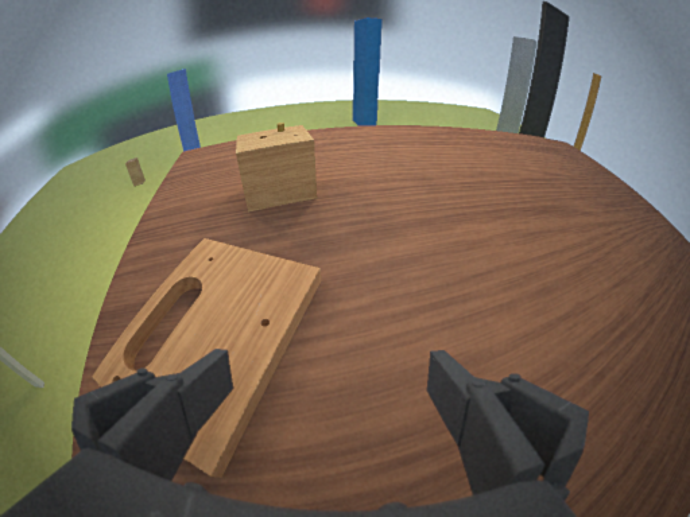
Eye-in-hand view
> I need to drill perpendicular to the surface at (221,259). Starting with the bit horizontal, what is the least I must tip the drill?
90 deg
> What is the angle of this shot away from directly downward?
46 deg
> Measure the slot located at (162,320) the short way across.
1.2 in
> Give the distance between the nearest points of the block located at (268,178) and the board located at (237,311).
2.6 in
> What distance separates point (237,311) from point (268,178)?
6.0 in
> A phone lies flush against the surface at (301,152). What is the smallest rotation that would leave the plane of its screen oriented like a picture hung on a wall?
0 deg
